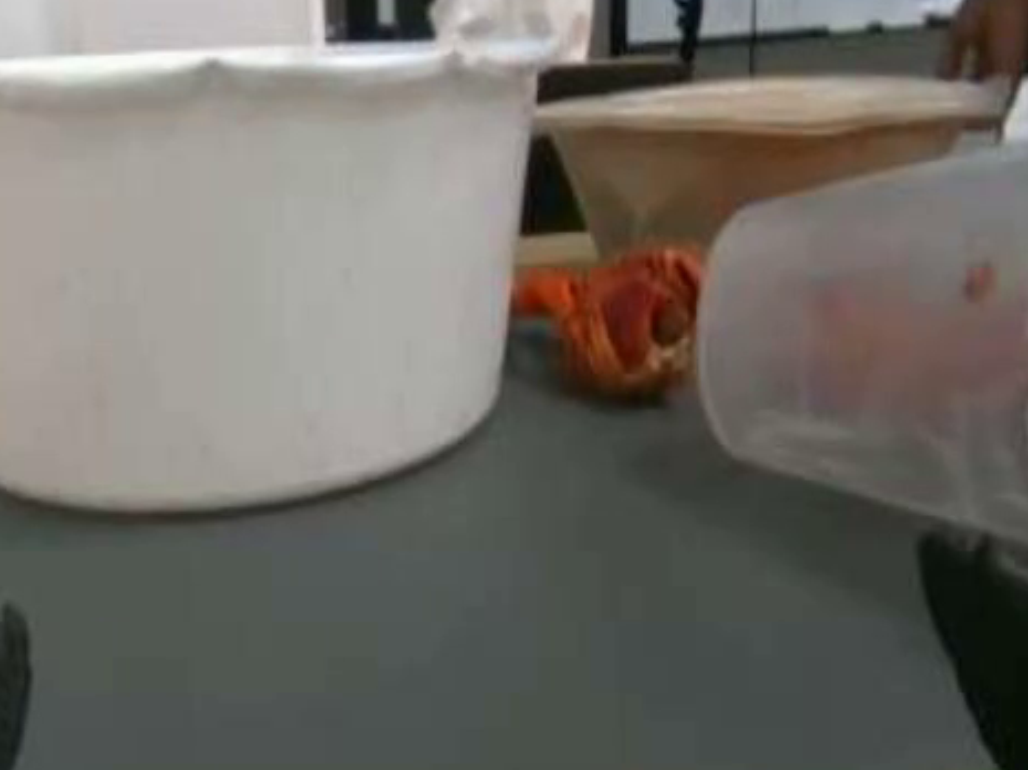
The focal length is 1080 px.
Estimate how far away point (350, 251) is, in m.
0.282
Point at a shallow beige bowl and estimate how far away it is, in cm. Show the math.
Pixel: (662, 162)
Edge pixels: (570, 180), (1000, 123)
Size in the image = √((1000 - 570)² + (180 - 123)²) = 434 px
True size ≈ 17.9 cm
Distance = focal length × true size / size in the image = 1080 × 17.9 / 434 = 44.5 cm
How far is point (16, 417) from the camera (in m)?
0.299
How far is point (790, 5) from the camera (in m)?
2.305
